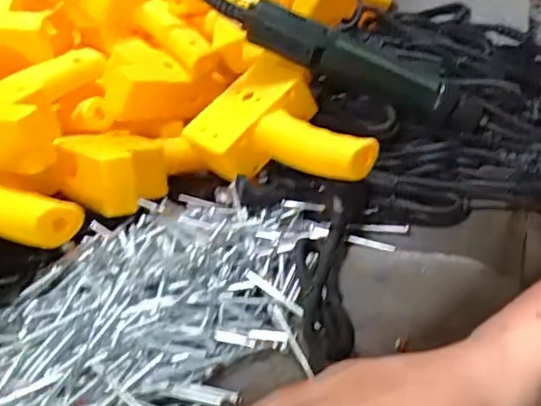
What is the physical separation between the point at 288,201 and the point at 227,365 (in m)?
0.163

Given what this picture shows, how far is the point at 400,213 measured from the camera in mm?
441

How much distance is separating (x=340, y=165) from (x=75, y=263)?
0.193 m

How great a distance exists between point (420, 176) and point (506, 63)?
227 millimetres

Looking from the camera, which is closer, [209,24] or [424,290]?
[424,290]

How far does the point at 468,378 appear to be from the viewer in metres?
0.218

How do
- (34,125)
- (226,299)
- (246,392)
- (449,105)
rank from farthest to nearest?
(449,105)
(34,125)
(226,299)
(246,392)

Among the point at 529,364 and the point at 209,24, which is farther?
the point at 209,24

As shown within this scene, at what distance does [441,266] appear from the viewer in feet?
1.245

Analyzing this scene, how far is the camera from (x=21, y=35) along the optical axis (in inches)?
20.53

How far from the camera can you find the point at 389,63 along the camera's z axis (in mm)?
490

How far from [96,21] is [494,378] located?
510 mm

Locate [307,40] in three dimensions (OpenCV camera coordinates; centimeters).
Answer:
(3.1, -13.3, 47.4)

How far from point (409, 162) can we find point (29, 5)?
415 millimetres

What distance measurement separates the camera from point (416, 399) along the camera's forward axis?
0.677ft

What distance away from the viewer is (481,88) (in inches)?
20.09

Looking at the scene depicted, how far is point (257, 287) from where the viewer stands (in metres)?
0.376

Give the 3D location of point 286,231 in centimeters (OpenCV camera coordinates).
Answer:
(1.3, 2.2, 43.2)

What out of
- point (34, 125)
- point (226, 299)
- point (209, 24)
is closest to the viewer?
point (226, 299)

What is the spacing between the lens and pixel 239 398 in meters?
0.315

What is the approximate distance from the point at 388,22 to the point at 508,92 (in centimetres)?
15.1

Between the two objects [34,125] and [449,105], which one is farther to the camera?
[449,105]

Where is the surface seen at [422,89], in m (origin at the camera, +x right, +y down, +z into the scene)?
(0.132, -0.099, 0.487)
